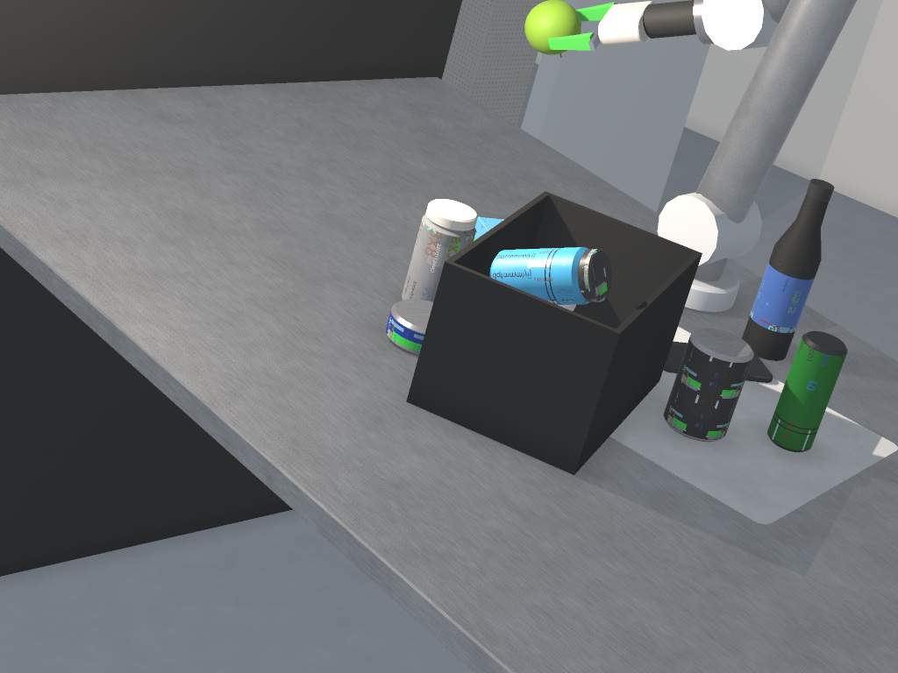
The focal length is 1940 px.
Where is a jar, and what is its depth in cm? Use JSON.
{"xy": [556, 273], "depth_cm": 203.6}
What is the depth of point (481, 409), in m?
2.06
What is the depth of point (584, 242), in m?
2.27
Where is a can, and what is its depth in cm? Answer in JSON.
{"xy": [708, 385], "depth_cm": 215.0}
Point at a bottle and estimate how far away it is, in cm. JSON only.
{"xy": [788, 278], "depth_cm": 238.9}
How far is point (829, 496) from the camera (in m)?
2.14
